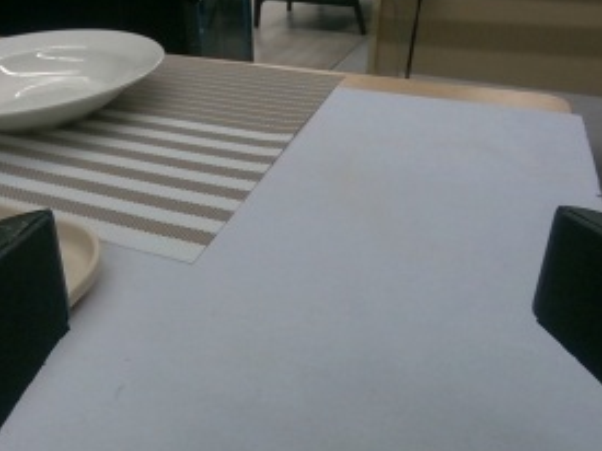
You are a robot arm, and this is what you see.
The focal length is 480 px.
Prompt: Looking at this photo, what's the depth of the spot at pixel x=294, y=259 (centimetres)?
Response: ~23.7 cm

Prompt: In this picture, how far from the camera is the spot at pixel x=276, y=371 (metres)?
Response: ~0.182 m

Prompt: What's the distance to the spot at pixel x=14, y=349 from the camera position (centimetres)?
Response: ~6.7 cm

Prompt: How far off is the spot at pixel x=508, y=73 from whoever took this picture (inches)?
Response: ~57.3 in

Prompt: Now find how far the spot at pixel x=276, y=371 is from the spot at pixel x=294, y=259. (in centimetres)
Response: ~6.7 cm

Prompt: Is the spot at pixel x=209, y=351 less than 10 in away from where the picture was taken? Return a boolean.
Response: True

